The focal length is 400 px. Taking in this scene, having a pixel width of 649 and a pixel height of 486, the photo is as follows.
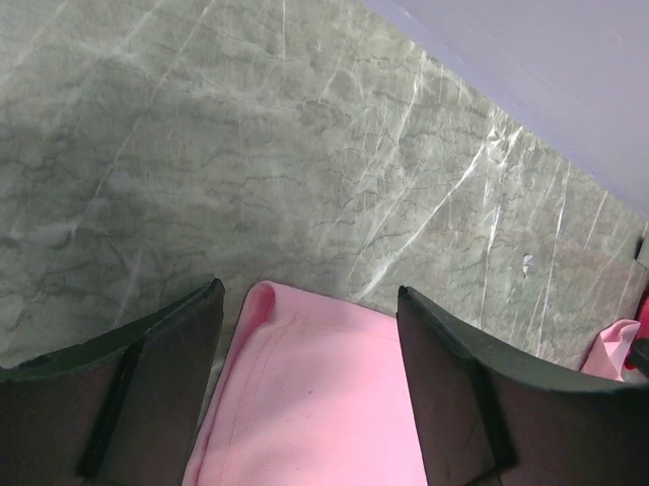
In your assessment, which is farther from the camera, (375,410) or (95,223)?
(375,410)

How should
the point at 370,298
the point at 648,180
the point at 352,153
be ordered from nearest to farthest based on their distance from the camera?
the point at 352,153, the point at 370,298, the point at 648,180

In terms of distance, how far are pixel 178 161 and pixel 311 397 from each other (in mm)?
124

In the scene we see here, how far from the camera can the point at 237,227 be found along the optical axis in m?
0.15

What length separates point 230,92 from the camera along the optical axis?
14.5cm

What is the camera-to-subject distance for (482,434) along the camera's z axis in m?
0.07

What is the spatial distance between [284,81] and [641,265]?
0.52 m

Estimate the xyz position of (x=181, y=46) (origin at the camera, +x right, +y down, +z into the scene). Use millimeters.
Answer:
(-48, -67, 132)

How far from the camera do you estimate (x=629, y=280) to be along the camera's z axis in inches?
18.06

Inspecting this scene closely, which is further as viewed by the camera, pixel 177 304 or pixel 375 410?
pixel 375 410

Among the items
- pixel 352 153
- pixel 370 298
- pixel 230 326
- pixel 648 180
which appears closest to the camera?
pixel 230 326

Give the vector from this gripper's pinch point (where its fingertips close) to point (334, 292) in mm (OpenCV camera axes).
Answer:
(11, 4, 40)

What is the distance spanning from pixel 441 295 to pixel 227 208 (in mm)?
147

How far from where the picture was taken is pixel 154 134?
0.13 metres

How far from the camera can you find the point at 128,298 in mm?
134

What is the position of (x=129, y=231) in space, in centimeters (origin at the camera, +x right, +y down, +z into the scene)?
(-6.4, -0.5, 13.1)

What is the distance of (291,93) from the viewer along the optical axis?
0.16 metres

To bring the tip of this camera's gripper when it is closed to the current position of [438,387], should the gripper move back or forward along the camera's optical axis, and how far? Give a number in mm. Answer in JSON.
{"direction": "back", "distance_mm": 54}

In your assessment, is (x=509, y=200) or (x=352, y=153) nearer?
(x=352, y=153)

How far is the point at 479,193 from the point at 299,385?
0.16 metres

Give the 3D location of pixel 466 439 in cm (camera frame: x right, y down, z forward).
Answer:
(2.8, 3.8, 7.7)

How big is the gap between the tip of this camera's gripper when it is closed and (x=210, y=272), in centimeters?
3.8

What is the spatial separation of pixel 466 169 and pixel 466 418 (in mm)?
187

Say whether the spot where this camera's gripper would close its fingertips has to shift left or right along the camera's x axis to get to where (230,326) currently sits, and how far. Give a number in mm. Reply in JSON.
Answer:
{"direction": "left", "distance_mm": 31}

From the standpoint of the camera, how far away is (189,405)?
11.7 centimetres

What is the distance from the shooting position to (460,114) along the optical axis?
22.5 cm

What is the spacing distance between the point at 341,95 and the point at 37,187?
0.392ft
